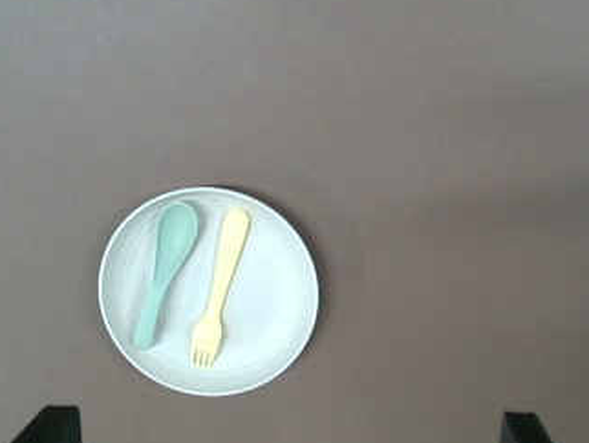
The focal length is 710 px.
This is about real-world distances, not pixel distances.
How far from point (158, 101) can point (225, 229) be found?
0.129m

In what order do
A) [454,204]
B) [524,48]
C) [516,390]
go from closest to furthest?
[524,48], [454,204], [516,390]

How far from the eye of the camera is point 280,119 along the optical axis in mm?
628

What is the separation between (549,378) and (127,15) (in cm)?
51.3

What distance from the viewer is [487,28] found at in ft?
1.957

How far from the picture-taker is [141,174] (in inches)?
25.55

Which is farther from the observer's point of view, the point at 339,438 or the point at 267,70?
the point at 339,438

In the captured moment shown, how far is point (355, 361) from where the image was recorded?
0.682 m

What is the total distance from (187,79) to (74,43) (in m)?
0.103

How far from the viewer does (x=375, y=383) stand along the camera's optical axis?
686mm

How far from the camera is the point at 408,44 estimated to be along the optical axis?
0.604m

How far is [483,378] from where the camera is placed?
2.223 ft

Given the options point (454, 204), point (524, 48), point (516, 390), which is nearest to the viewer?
point (524, 48)

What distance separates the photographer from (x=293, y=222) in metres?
0.651

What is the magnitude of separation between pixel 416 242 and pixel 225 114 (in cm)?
20.7

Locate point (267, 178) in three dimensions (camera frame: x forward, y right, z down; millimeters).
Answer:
(642, -23, -39)

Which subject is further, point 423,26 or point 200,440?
point 200,440

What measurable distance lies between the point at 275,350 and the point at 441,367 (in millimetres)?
159

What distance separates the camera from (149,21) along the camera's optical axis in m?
0.613

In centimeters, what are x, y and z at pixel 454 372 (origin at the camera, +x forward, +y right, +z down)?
(67.8, 15.4, 14.4)

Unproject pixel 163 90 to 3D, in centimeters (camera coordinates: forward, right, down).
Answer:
(62.8, -11.5, -11.6)

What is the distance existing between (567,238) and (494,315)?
0.098m

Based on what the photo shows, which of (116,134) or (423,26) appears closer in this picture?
(423,26)
